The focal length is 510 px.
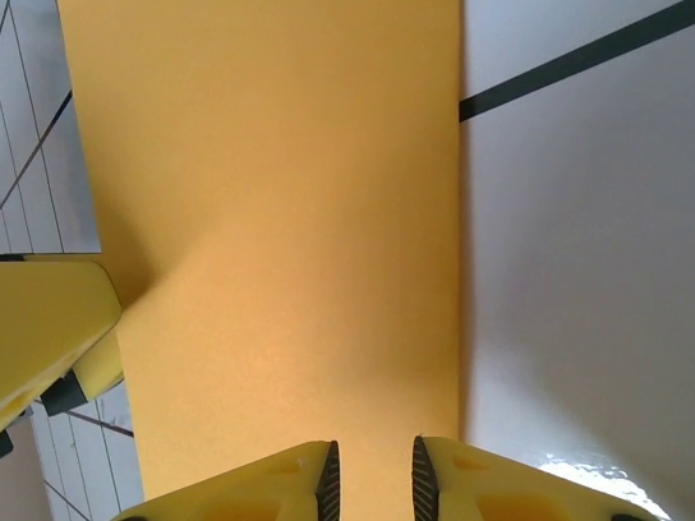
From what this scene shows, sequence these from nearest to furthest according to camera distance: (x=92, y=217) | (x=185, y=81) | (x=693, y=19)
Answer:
(x=693, y=19)
(x=185, y=81)
(x=92, y=217)

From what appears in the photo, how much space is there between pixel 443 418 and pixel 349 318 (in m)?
0.03

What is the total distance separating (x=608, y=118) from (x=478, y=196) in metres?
0.03

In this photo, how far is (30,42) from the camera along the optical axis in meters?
0.34

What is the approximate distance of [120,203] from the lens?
0.403 feet

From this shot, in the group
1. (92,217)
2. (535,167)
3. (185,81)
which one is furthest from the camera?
(92,217)

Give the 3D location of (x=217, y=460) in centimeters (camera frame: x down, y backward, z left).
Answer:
(5.1, -12.7, 3.3)

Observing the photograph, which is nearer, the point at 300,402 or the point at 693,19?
the point at 693,19

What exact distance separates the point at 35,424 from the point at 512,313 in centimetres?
64.2

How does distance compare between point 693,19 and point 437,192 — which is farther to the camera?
point 437,192

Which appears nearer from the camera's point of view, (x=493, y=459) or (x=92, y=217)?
(x=493, y=459)

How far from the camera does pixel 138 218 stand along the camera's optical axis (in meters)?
0.12

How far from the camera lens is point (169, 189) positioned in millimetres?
119

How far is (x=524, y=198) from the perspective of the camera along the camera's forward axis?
9.6cm

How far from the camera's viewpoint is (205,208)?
0.387ft

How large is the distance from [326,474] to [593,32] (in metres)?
0.08

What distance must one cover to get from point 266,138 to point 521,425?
0.08 m

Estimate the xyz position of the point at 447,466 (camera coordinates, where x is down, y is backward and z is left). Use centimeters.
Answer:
(3.1, -7.5, -1.5)

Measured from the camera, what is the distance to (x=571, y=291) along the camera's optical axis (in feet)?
0.30

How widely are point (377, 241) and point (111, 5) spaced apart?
0.08 metres

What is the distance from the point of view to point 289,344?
11.8 centimetres

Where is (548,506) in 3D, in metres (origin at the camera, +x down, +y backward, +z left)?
(0.034, -0.067, -0.028)

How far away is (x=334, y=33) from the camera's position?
0.354 feet
